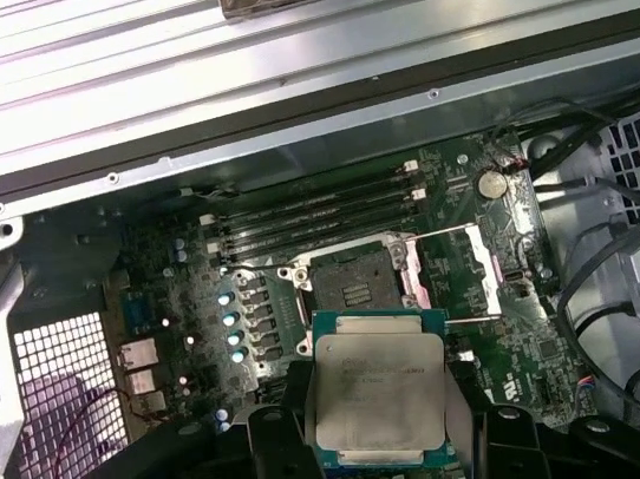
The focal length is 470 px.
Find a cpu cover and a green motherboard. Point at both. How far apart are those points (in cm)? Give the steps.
Cpu cover: pixel (449, 267), depth ≈ 33.5 cm
Green motherboard: pixel (178, 254), depth ≈ 33.3 cm
Difference across the image ≈ 19.3 cm
Depth difference = 33.5 − 33.3 = 0.2 cm
Total distance = √(difference across the image² + depth difference²) = √(19.3² + 0.2²) = 19.3 cm
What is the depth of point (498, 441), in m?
0.101
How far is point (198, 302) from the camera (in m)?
0.337
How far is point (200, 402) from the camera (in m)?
0.329
